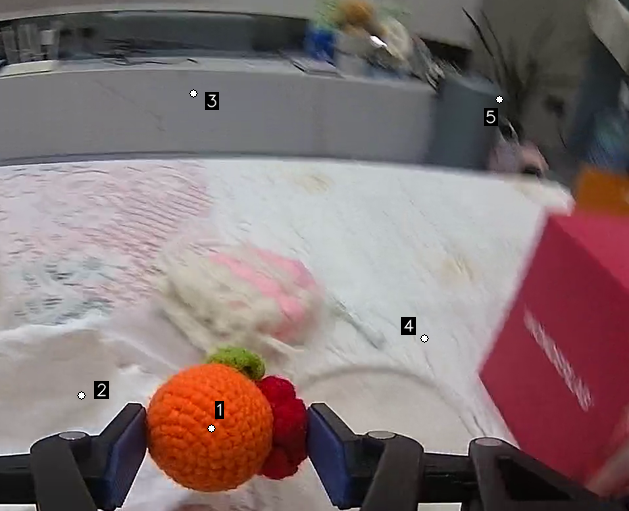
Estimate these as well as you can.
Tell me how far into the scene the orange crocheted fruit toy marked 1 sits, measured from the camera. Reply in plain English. In this image, the depth of the orange crocheted fruit toy marked 1 is roughly 11.7 centimeters.
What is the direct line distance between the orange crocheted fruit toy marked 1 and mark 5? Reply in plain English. Straight-line distance, the orange crocheted fruit toy marked 1 to mark 5: 170.6 centimeters.
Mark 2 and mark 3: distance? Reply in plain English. Mark 2 and mark 3 sit about 148.3 centimeters from each other.
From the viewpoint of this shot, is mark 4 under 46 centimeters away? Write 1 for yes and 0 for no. 1
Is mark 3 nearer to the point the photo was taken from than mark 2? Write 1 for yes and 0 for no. 0
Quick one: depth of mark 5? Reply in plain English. From the viewpoint of this photo, mark 5 is 156.8 centimeters away.
